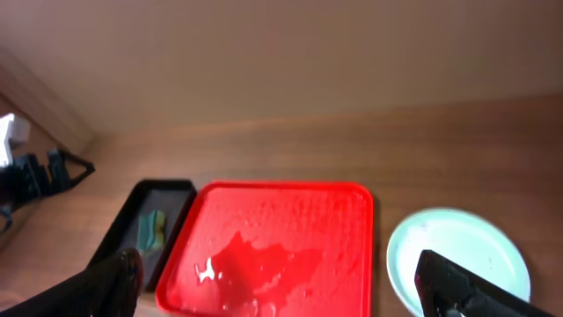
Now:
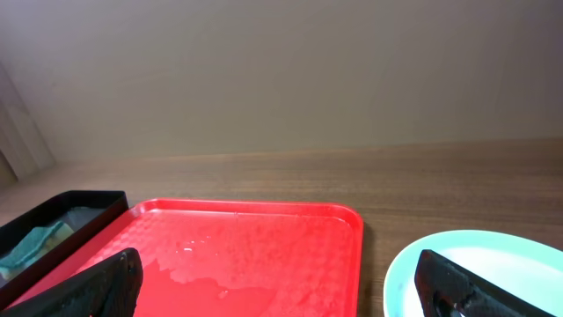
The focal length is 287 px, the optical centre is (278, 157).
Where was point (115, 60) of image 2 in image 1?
[133, 52]
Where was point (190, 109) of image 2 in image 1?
[213, 88]
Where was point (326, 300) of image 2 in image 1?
[353, 257]
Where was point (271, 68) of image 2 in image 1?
[285, 53]
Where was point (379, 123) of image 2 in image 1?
[383, 91]
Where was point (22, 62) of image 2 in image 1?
[40, 58]
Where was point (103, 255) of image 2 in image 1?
[197, 232]
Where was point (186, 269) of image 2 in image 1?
[260, 240]
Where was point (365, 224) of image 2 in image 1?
[374, 197]
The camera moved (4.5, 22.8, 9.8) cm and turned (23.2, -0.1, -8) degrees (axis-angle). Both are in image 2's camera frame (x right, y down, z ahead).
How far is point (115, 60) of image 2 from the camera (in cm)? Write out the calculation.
Match in image 1: (133, 52)
Lens distortion: small
Corrected for the turn = (133, 52) rotated by (-23.2, 0.1, 8) degrees = (151, 155)
Parallax in y = 155 − 60 = 95 px
Pixels from centre = 155 − 157 = -2 px
Depth = (focal length × move down − pixels from centre × move ahead) / parallax = (287 × 22.8 − (-2) × 9.8) / 95 = (6543.6 − (-19.6)) / 95 = 6563.2 / 95 = 69.1 cm
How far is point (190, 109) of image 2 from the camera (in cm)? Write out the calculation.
Match in image 1: (213, 88)
Lens distortion: small
Corrected for the turn = (213, 88) rotated by (-23.2, 0.1, 8) degrees = (217, 197)
Parallax in y = 197 − 109 = 88 px
Pixels from centre = 197 − 157 = 40 px
Depth = (focal length × move down − pixels from centre × move ahead) / parallax = (287 × 22.8 − 40 × 9.8) / 88 = (6543.6 − 392) / 88 = 6151.6 / 88 = 69.9 cm
